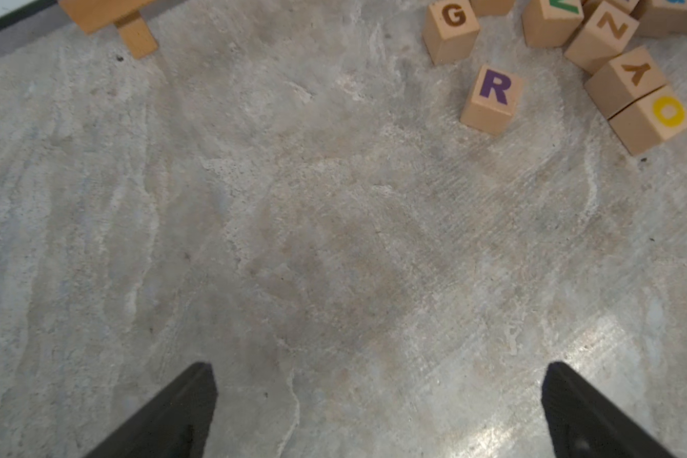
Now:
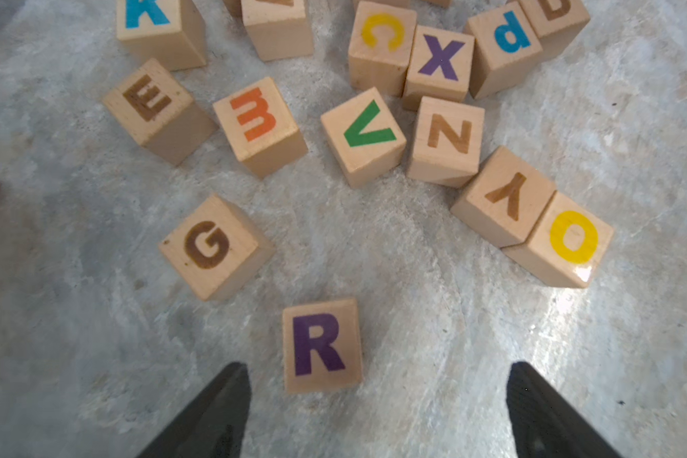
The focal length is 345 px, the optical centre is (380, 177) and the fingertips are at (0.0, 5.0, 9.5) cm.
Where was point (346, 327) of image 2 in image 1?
[515, 87]
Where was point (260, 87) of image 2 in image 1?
out of view
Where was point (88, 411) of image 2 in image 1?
[341, 81]
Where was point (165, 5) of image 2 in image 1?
out of view
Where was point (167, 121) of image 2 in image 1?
out of view
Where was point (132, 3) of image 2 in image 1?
out of view
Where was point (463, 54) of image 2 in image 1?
out of view
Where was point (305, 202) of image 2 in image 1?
[495, 40]
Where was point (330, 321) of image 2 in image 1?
[507, 79]
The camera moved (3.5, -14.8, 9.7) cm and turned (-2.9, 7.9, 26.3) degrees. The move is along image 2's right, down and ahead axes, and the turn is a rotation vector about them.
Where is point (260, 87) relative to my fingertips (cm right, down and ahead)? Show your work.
Match in image 1: out of view, so can't triangulate
Depth: about 15.8 cm
Right of the camera: about -5.5 cm
Down from the camera: about -3.9 cm
From the fingertips = (right, down, depth) - fingertips = (-5.5, -3.9, 15.8) - (0.0, 5.0, 9.5) = (-5.5, -8.9, 6.3) cm
Between the fingers? no
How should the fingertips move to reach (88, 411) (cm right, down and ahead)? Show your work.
Match in image 1: (341, 81)
Lens distortion: small, but non-square pixels can throw off triangulation
Depth: about 15.1 cm
Right of the camera: about -12.8 cm
Down from the camera: about 9.6 cm
From the fingertips = (right, down, depth) - fingertips = (-12.8, 9.6, 15.1) - (0.0, 5.0, 9.5) = (-12.8, 4.6, 5.6) cm
Between the fingers? no
